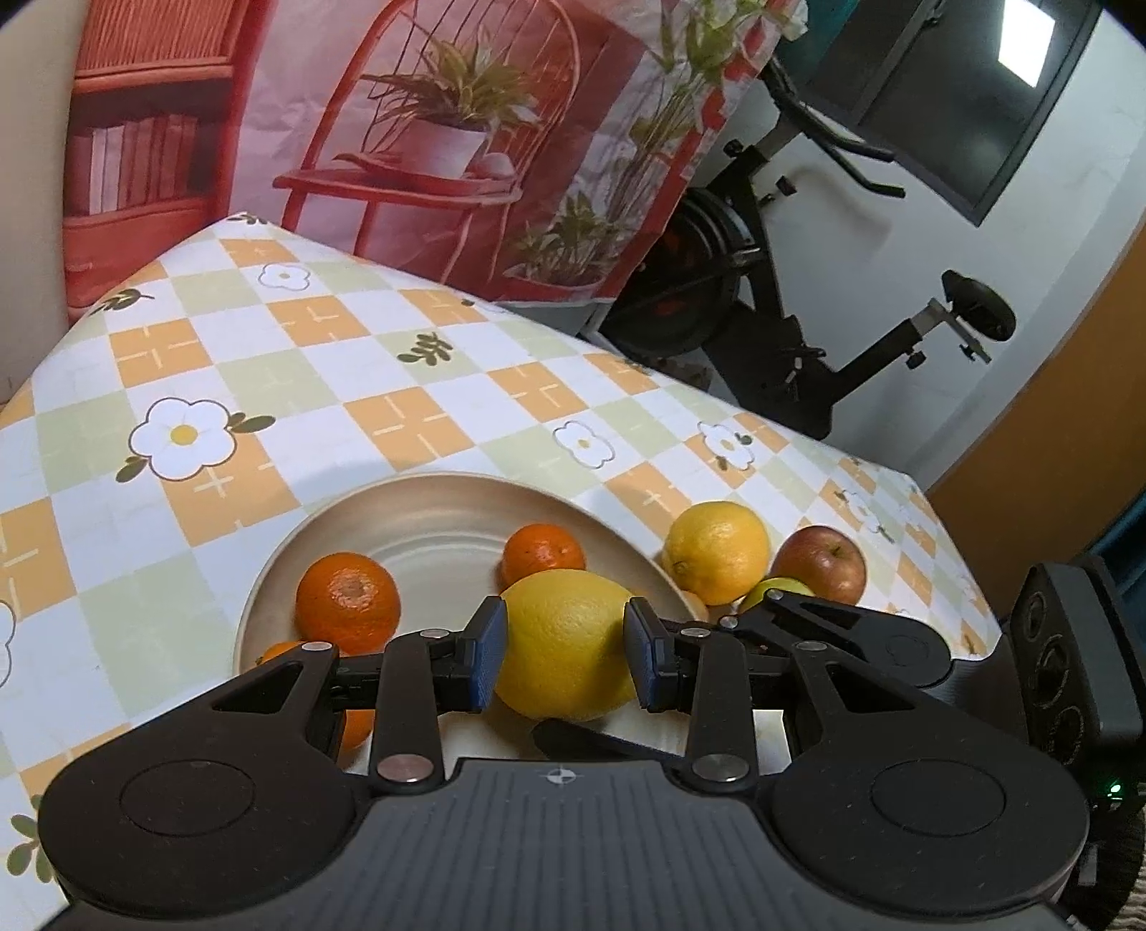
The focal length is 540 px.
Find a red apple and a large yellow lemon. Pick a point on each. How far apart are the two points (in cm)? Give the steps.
Red apple: pixel (820, 562), depth ≈ 28.1 cm
Large yellow lemon: pixel (565, 656), depth ≈ 15.4 cm
Gap across the image ≈ 14.7 cm
Depth gap = 28.1 - 15.4 = 12.7 cm
Total distance = √(gap across the image² + depth gap²) = √(14.7² + 12.7²) = 19.4 cm
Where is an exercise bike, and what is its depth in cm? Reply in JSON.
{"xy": [752, 286], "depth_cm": 123.0}
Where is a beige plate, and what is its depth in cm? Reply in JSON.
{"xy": [444, 495], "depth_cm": 22.9}
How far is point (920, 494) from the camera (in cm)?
63.0
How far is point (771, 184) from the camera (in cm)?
112.0
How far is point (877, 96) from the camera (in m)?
1.099
